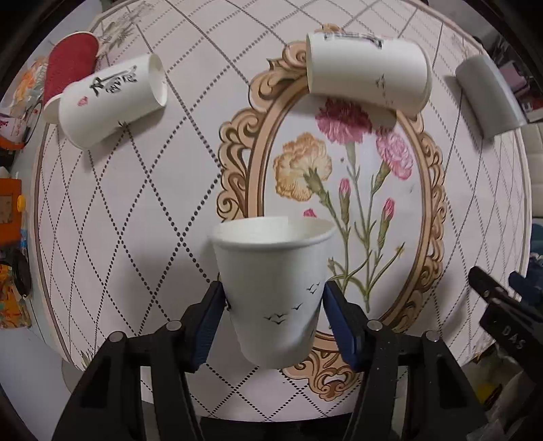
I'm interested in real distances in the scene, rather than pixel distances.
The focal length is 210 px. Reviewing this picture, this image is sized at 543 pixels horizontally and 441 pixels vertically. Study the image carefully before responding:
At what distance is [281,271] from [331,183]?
0.10 metres

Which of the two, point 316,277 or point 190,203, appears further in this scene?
point 190,203

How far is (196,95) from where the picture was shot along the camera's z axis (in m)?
0.15

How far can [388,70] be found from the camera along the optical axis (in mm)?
92

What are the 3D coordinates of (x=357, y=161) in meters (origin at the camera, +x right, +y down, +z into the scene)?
(0.068, -0.055, 0.152)

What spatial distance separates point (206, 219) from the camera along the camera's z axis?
0.15 meters

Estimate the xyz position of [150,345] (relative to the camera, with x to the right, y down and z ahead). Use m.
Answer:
(-0.047, 0.045, 0.061)

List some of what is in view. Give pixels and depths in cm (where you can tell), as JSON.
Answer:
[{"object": "red cup", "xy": [68, 71]}, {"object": "table", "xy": [170, 204], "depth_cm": 15.3}, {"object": "white cup", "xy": [367, 80], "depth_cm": 10.4}]

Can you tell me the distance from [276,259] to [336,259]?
0.09 m

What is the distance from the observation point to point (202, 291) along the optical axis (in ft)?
0.52

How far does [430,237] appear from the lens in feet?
0.52

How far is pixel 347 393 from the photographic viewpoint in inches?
6.70

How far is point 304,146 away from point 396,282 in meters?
0.14

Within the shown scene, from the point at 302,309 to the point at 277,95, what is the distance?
160 millimetres

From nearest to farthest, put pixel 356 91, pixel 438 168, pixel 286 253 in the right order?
pixel 286 253
pixel 356 91
pixel 438 168

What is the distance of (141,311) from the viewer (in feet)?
0.53

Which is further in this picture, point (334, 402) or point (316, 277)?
point (334, 402)

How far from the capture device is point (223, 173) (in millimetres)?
152
